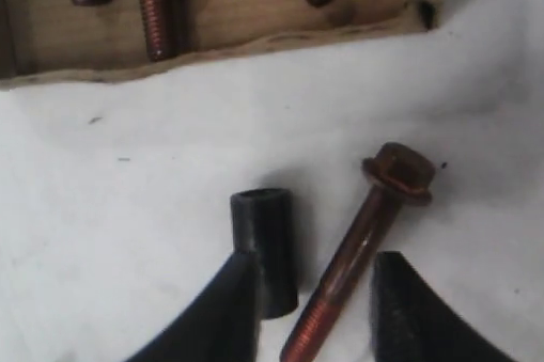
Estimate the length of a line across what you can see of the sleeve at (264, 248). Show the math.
Real size ≈ 3.7 cm
Opposite edges: (261, 188), (269, 318)
Apparent size = sqrt((269 - 261)^2 + (318 - 188)^2) = 130 px
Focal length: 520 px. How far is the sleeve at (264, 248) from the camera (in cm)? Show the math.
Distance from the camera = focal length * real size / apparent size = 520 * 3.7 / 130 = 14.8 cm
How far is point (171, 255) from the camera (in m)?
0.17
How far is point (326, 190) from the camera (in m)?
0.15
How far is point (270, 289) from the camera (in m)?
0.15
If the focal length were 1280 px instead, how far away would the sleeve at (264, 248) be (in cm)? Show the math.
Distance from the camera = focal length * real size / apparent size = 1280 * 3.7 / 130 = 36.4 cm
